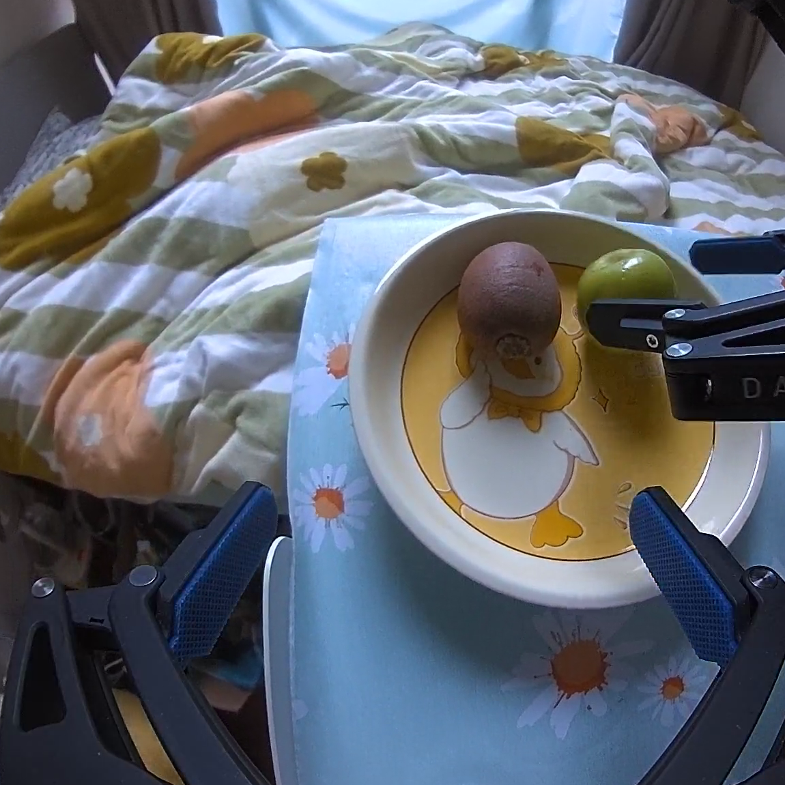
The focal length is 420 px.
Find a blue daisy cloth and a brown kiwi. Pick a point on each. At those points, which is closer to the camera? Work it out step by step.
Blue daisy cloth: at (452, 708), depth ≈ 12.9 cm
Brown kiwi: at (509, 292), depth ≈ 18.0 cm
Depths: 12.9 < 18.0
Closer: blue daisy cloth
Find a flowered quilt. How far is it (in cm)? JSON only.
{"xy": [110, 338], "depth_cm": 41.1}
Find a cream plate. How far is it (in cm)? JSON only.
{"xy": [512, 467], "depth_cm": 17.7}
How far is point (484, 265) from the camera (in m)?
0.191
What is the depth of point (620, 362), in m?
0.207
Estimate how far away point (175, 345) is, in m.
0.416
